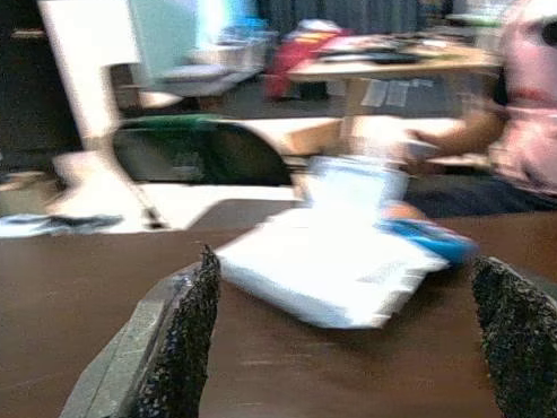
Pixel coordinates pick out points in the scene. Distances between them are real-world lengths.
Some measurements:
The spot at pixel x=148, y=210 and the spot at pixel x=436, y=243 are 82.5 cm apart.
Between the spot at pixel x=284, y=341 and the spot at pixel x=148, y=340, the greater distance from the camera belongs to the spot at pixel x=284, y=341.
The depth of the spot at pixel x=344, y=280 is 31.3 cm.
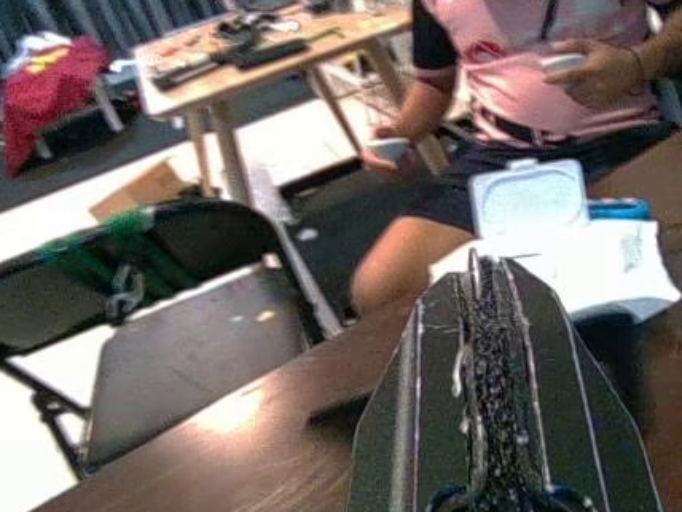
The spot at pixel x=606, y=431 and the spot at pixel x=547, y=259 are 40.8 cm apart.
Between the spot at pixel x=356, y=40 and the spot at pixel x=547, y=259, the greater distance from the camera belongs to the spot at pixel x=356, y=40.
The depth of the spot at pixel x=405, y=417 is 7.7 cm.
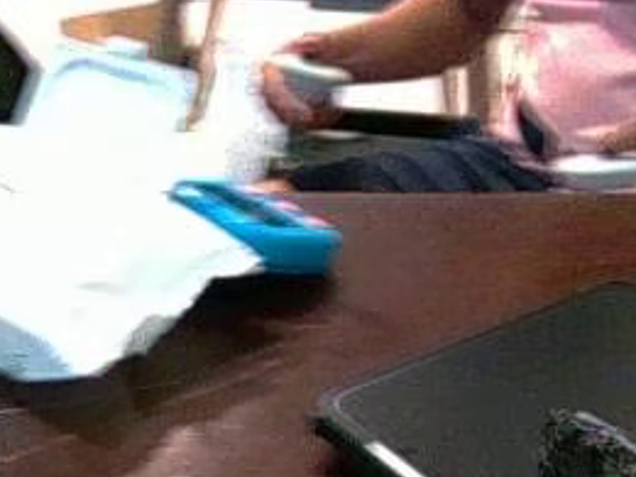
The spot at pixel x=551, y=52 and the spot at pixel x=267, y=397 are 62.3 cm apart.
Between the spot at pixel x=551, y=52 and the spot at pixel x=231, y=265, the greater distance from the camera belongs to the spot at pixel x=551, y=52.
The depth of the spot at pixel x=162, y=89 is 37.4 cm.
